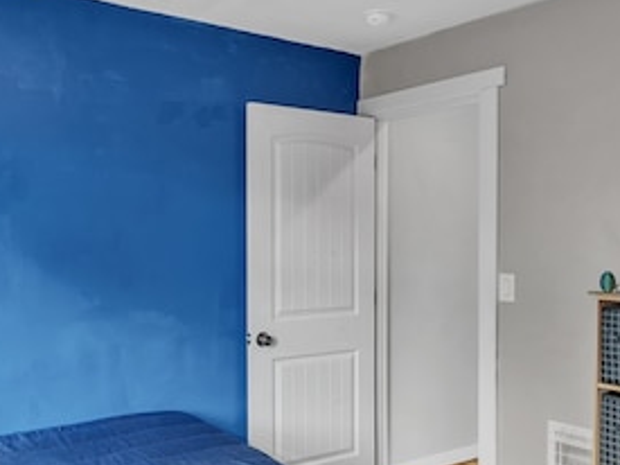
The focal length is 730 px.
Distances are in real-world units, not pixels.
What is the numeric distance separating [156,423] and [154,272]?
2.16 ft

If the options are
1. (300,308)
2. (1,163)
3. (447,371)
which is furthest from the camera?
(447,371)

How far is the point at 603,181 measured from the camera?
2.81 meters

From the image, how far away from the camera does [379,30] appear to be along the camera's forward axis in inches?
136

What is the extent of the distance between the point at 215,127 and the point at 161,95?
0.29 m

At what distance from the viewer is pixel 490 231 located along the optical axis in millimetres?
3206

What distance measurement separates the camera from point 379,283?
12.7 ft

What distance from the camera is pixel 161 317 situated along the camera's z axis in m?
3.21

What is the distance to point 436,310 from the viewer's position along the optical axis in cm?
432

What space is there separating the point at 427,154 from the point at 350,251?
0.90m

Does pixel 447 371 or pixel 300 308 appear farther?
pixel 447 371

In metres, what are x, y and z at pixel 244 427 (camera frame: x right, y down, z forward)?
(-0.31, 0.94, 3.42)

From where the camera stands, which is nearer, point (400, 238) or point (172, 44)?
point (172, 44)

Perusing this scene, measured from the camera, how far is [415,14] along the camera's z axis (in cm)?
323

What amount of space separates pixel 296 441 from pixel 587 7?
231 cm

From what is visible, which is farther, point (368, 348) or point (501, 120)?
point (368, 348)

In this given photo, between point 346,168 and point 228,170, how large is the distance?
646 mm

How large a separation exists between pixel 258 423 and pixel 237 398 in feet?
0.52

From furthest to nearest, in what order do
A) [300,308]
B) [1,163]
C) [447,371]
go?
[447,371]
[300,308]
[1,163]

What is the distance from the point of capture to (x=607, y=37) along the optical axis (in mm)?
2806

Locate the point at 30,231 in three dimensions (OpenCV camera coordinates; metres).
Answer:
(-1.11, 0.00, 2.88)

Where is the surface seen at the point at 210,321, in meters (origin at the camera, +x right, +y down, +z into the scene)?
(-0.46, 0.42, 3.35)

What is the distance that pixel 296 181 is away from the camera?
11.7 feet
